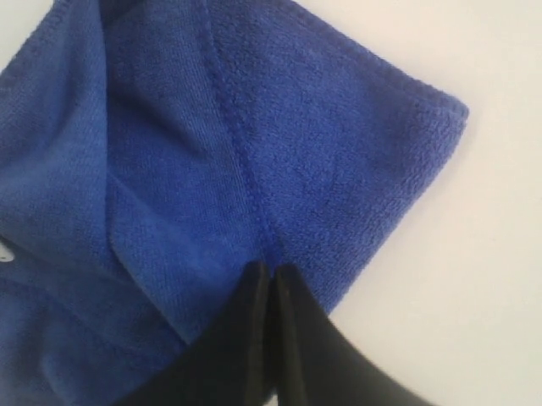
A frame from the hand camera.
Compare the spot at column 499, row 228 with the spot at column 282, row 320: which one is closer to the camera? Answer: The spot at column 282, row 320
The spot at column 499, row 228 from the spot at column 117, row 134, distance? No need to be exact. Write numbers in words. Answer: Six inches
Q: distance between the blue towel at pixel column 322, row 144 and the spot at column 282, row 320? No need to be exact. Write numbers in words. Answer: Three inches
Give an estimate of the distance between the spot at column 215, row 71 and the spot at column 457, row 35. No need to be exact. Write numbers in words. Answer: Four inches
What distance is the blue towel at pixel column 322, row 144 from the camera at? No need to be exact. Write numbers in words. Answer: Six inches
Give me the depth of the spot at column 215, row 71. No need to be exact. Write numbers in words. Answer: Six inches
